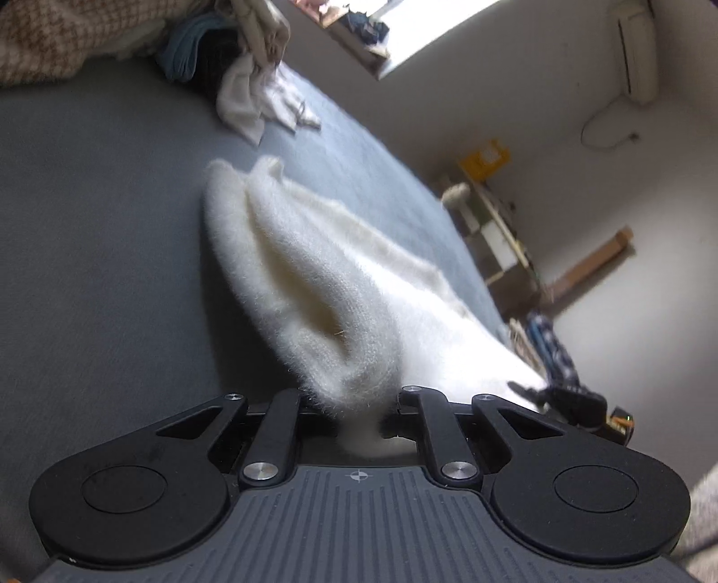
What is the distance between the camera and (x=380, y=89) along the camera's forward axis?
148.1cm

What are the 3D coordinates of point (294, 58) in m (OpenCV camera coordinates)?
(-0.299, -1.076, 1.230)

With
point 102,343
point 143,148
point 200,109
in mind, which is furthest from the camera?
point 200,109

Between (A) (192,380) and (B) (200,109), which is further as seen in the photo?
(B) (200,109)

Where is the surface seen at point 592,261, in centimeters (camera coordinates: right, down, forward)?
(140.0, -20.1, 166.9)

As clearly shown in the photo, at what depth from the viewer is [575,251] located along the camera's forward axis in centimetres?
178.3

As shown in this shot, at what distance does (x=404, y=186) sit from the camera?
89.0 cm

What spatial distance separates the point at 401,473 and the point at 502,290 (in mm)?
1857

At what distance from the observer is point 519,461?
2.45 inches

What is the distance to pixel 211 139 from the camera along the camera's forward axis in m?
0.30

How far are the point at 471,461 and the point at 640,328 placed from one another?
2.11 meters

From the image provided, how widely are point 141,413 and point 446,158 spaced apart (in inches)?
81.97

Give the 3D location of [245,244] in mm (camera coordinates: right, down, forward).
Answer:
(-70, -31, 196)

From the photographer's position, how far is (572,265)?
1784 millimetres

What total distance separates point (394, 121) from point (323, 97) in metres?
0.98

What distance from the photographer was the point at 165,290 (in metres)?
0.18

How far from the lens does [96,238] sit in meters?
0.15

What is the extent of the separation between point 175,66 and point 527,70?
1.99 m

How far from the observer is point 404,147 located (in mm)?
1779

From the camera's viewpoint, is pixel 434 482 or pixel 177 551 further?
pixel 434 482

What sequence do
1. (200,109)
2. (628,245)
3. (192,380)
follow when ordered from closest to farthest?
1. (192,380)
2. (200,109)
3. (628,245)

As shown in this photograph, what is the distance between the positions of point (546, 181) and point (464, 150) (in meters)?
0.67

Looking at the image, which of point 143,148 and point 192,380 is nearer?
point 192,380
